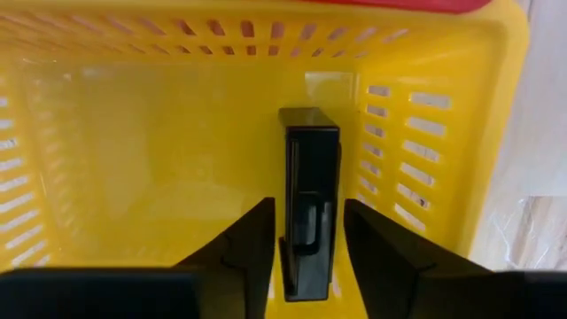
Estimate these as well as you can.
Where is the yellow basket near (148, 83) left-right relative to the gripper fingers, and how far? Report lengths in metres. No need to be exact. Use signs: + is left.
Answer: 0.06
